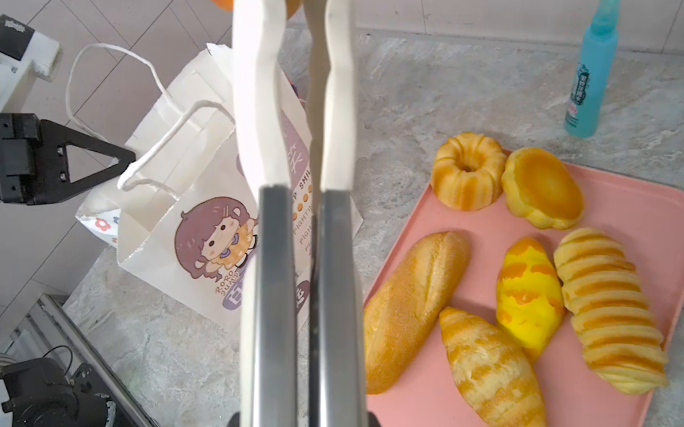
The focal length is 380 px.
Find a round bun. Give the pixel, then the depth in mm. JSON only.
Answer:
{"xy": [543, 188], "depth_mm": 443}

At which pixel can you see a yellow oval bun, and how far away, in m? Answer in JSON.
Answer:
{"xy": [529, 298], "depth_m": 0.403}

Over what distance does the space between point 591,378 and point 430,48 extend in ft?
1.662

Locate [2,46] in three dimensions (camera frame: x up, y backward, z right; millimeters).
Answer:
(132, -297, -287)

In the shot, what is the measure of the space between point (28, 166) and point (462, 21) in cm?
64.6

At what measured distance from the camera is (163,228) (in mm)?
287

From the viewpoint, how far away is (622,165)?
48.4cm

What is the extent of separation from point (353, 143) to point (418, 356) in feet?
1.316

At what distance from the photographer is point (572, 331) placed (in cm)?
41.1

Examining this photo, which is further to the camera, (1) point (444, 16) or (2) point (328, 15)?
(1) point (444, 16)

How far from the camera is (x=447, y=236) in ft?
1.514

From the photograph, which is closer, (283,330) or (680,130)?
(283,330)

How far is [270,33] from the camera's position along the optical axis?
3.42 inches

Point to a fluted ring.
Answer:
(446, 190)

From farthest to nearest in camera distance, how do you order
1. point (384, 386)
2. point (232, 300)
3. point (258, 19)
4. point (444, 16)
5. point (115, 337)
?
point (444, 16)
point (115, 337)
point (384, 386)
point (232, 300)
point (258, 19)

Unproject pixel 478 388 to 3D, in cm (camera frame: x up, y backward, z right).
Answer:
(-14.9, -36.4, 12.1)

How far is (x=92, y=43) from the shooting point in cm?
64.5

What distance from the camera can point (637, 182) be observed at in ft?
1.496

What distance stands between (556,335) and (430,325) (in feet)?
0.403

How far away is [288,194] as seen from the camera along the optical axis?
78 mm

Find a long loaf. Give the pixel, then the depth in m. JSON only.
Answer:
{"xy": [416, 309], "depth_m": 0.421}
